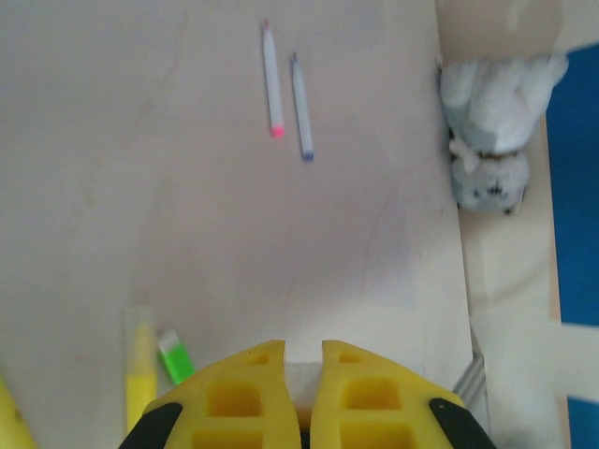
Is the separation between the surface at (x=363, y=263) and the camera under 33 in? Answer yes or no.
Yes.
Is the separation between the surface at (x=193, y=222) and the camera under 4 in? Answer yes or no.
No.
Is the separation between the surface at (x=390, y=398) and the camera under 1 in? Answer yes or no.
No.
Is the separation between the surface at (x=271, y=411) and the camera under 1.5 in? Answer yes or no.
No.
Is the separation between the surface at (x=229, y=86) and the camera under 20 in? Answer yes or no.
Yes.
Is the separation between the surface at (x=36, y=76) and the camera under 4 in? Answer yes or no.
No.
